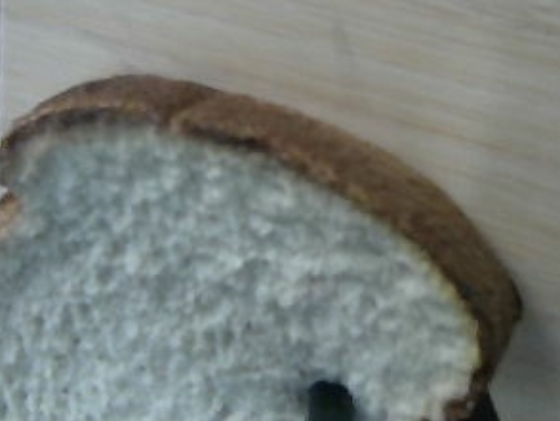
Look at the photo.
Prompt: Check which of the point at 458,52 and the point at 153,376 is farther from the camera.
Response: point at 153,376

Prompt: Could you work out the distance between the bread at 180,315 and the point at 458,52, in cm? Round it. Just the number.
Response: 6

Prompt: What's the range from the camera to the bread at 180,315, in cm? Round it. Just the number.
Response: 15

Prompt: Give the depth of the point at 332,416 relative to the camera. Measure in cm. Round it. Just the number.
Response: 15

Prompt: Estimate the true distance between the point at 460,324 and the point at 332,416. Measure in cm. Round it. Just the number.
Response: 3

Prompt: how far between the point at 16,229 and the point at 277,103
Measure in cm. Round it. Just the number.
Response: 5

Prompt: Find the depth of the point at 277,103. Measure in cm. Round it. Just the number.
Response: 14

